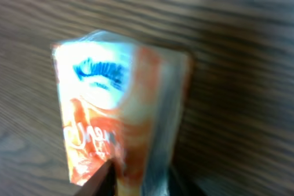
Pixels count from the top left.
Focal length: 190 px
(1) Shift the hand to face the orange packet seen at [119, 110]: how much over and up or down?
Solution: Left: 0.8 cm; up: 4.0 cm.
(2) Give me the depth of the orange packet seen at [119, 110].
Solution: 7.0 cm.
